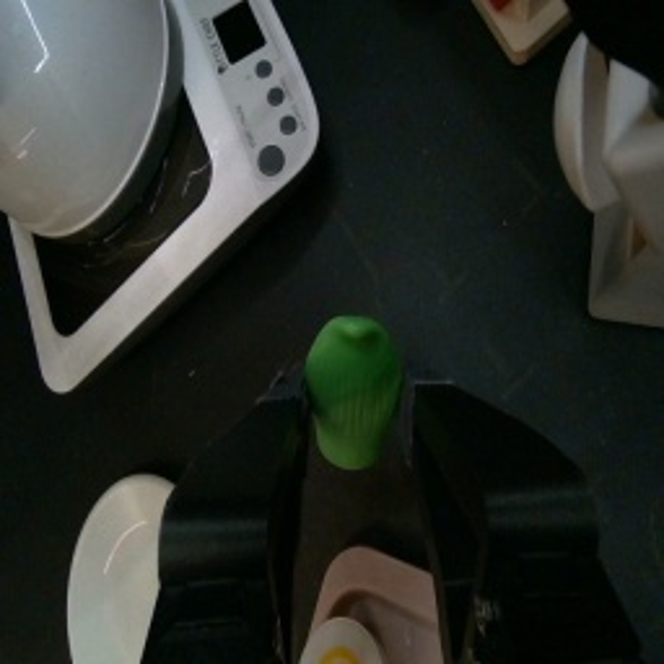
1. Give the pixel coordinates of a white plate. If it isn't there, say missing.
130,577
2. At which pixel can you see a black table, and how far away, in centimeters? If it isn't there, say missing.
439,234, 20.0 centimetres
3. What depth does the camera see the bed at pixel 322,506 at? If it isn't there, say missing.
missing
